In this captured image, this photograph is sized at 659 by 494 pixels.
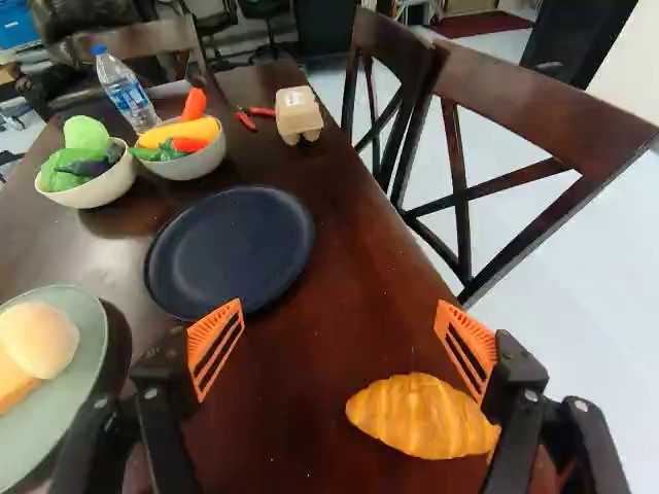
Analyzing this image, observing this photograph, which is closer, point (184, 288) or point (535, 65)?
point (184, 288)

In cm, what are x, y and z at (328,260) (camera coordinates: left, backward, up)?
(1.5, -36.0, -0.6)

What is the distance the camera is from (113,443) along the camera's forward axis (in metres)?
0.098

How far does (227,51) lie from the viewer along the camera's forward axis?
2.883 metres

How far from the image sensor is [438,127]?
70.76 inches

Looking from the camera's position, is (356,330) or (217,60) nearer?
(356,330)

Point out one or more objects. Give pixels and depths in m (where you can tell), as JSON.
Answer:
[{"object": "tabletop", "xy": [350, 308], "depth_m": 0.316}, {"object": "wooden chairs", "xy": [516, 185]}, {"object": "croissant", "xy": [420, 417], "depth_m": 0.210}, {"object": "dark plate", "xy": [228, 250], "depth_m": 0.376}]

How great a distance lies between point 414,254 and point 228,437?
309 millimetres

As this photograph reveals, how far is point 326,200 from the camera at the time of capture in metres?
0.434

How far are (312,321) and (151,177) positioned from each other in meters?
0.473

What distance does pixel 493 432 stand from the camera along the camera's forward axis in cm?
21.2

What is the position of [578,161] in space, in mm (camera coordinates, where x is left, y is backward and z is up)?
(-331, -334, 132)

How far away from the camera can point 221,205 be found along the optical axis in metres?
0.426

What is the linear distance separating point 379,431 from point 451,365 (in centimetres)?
10.9

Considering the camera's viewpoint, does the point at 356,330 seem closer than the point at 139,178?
Yes

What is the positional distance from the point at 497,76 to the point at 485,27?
13.355 feet

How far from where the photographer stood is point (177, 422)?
0.095m

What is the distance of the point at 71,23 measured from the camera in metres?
1.659
